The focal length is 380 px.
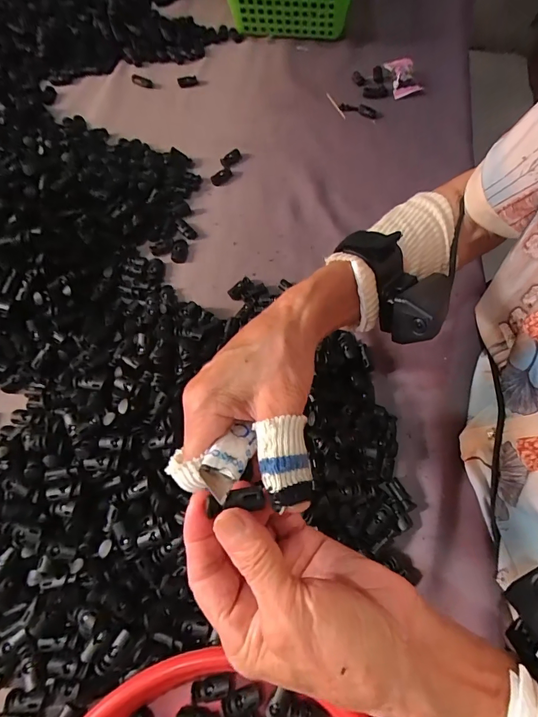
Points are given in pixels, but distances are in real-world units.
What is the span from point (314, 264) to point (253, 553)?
13.02 inches

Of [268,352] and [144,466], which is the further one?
[144,466]

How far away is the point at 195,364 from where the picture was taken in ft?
1.14

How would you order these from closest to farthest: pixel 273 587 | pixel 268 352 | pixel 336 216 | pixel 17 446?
pixel 273 587 < pixel 268 352 < pixel 17 446 < pixel 336 216

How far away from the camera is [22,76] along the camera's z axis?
57.8cm

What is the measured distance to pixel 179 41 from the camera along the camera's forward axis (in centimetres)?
59.0

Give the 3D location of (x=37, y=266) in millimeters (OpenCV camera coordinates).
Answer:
(-219, -91, 403)

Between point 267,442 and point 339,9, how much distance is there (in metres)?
0.69

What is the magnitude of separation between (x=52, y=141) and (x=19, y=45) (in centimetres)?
24.3

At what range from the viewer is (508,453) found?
284 millimetres

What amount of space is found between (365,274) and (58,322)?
0.30 m

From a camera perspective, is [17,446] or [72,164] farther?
[72,164]

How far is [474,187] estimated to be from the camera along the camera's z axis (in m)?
0.28

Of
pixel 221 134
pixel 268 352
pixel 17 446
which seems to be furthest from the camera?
pixel 221 134

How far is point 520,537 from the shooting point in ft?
0.87

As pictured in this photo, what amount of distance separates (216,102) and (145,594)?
0.59 metres

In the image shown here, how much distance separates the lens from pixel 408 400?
350mm

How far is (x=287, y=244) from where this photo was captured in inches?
17.43

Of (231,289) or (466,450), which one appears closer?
(466,450)

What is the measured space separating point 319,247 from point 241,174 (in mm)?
147

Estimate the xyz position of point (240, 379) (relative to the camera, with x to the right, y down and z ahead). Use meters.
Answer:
(-0.013, 0.010, 0.204)

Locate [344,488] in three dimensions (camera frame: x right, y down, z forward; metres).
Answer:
(0.064, 0.105, 0.305)

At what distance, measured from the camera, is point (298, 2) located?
54.3 centimetres
